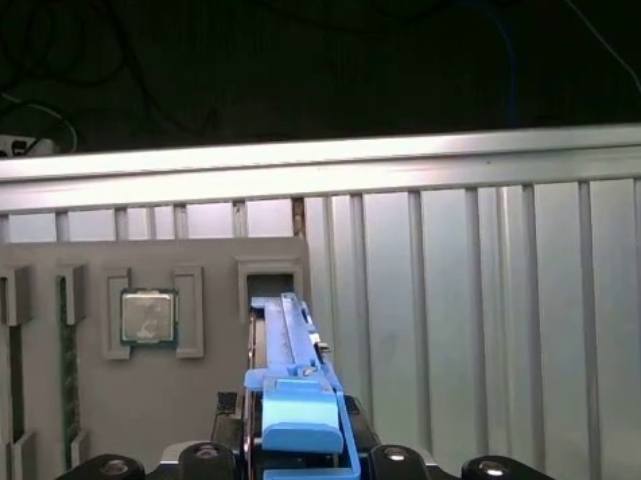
Query: I need the width of the processor chip.
Result: around 3.4 cm
Query: distance camera the processor chip
Result: around 33.8 cm
